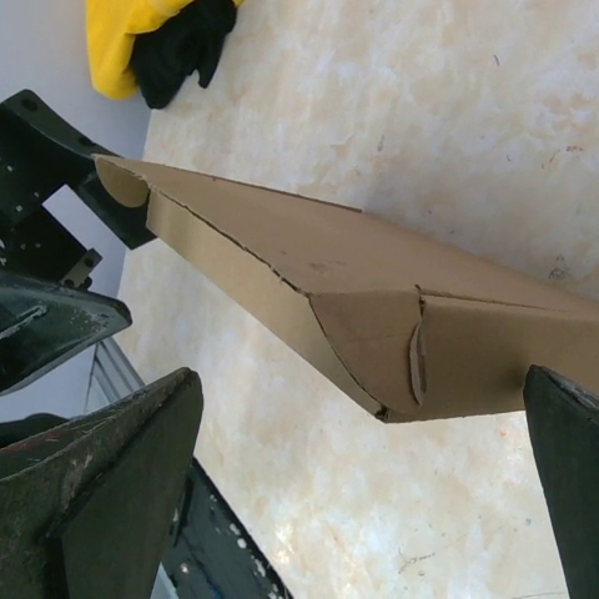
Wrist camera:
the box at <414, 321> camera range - 114 millimetres
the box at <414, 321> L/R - right
